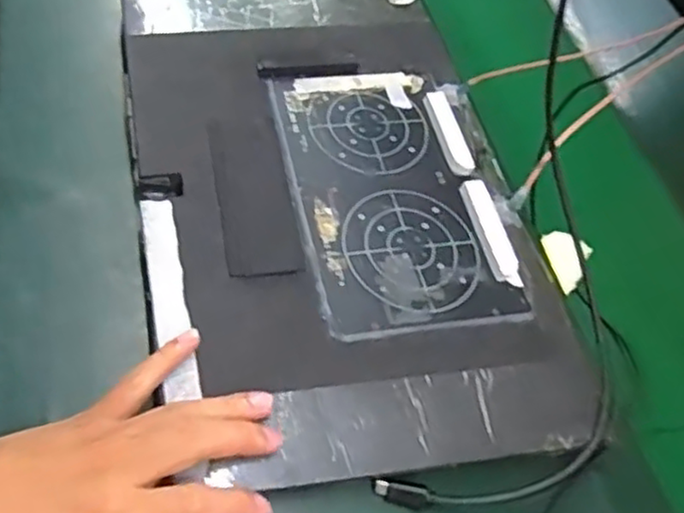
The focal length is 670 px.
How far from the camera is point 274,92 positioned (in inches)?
19.40

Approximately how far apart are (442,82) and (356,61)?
70mm

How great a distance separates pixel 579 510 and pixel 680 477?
0.07m

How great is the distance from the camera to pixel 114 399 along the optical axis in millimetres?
363

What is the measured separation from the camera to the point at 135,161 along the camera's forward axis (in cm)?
44.9

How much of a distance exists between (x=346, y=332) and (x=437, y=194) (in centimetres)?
12.5

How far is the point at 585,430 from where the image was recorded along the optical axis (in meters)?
0.43

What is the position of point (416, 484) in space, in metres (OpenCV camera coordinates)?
(0.037, 0.125, 0.413)

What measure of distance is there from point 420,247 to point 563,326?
3.85 inches

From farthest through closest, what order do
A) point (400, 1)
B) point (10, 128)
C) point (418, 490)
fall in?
point (400, 1), point (10, 128), point (418, 490)

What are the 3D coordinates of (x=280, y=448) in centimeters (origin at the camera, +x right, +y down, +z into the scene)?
(-3.7, 10.2, 38.3)

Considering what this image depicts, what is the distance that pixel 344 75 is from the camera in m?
0.51

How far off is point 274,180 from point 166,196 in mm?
75

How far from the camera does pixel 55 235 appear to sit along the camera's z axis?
430 mm

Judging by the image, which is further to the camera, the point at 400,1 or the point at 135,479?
the point at 400,1

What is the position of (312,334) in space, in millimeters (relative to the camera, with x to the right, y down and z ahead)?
(-20, 45, 417)

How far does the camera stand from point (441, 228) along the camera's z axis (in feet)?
1.54

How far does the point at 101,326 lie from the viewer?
41.3cm

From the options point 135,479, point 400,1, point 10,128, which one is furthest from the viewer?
point 400,1

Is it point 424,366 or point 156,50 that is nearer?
point 424,366

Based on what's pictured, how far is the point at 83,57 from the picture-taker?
49.6cm

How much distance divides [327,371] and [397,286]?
0.238ft

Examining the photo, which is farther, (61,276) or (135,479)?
(61,276)
